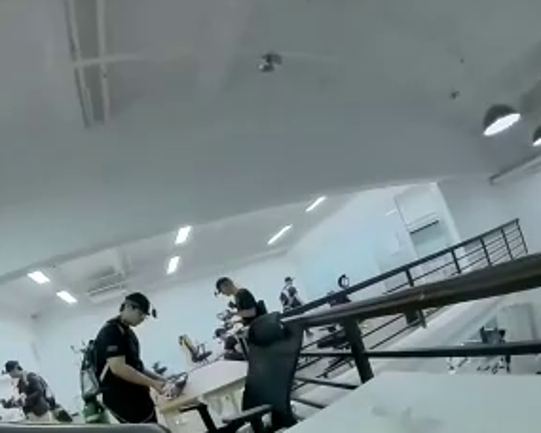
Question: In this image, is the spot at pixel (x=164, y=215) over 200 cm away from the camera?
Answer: Yes

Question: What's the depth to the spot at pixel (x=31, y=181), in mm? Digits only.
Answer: 2158

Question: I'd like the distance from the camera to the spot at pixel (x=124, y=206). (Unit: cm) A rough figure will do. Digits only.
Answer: 248

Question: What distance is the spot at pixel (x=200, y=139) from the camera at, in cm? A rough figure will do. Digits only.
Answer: 298

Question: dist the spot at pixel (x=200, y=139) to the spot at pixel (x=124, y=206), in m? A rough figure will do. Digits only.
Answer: 1.04

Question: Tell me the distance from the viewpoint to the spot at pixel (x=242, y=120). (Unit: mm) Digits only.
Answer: 3234

